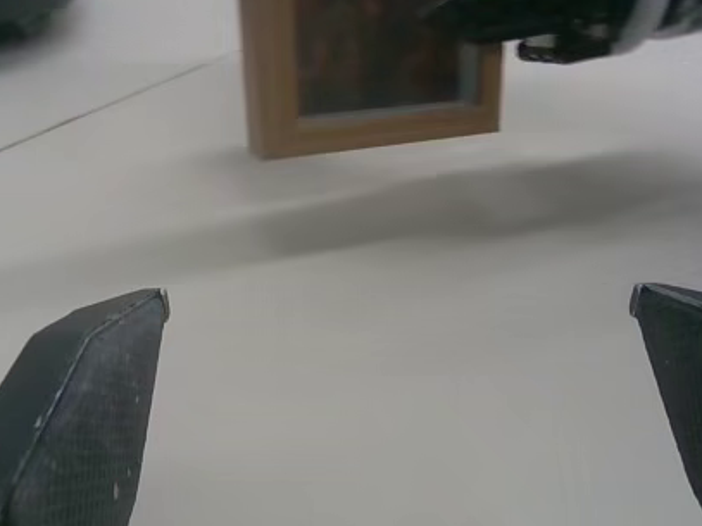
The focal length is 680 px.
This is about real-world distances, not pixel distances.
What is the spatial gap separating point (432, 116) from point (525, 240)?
7.2 cm

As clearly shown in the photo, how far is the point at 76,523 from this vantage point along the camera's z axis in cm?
6.6

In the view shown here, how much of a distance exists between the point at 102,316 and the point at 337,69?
9.15 inches

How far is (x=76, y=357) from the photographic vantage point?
7.0 centimetres

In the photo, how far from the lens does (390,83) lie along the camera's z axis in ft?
0.992

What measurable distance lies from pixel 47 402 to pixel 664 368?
79mm

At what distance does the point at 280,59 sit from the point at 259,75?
11mm

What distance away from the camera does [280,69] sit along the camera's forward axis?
284 mm

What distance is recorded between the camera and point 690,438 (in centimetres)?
8.8

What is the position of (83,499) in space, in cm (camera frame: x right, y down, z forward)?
(-2.7, 2.4, 6.8)

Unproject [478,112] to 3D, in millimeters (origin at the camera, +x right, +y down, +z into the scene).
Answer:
(59, -70, 317)

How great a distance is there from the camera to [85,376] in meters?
0.070

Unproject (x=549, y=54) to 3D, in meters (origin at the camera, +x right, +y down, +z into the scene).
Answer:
(0.089, -0.094, 0.309)

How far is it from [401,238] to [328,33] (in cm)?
9.6

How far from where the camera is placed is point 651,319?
9.9 centimetres

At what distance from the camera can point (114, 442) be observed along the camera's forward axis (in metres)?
0.078

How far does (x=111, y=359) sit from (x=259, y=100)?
8.78 inches

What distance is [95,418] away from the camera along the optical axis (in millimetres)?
72
